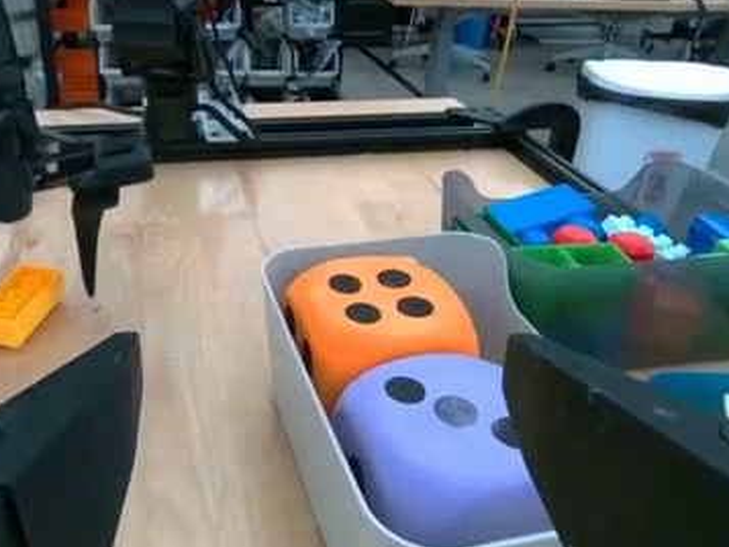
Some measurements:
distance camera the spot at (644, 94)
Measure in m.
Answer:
About 2.002 meters.
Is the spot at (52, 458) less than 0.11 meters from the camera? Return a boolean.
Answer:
True
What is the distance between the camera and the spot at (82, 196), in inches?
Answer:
About 15.0 inches.
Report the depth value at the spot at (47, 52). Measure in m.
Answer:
About 2.424 meters.
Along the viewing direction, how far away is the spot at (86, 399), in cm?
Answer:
About 7.6 centimeters.
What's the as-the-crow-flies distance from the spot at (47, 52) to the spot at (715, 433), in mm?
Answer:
About 2825 millimeters.
